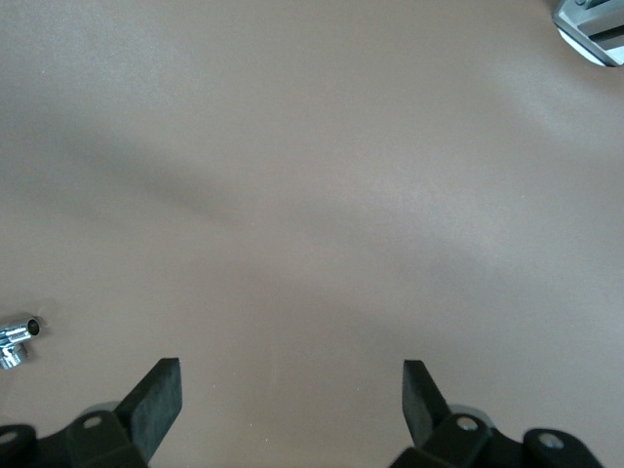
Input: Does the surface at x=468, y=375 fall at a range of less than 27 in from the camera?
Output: yes
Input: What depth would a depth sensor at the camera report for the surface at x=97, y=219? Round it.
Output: 13 in
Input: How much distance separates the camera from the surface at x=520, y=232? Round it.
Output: 15 in
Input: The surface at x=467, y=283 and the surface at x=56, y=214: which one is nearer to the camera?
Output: the surface at x=56, y=214
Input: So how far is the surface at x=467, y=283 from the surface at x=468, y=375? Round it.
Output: 4 in
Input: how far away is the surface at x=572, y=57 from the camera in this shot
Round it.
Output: 13 in
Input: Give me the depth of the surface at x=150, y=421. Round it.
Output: 5 in
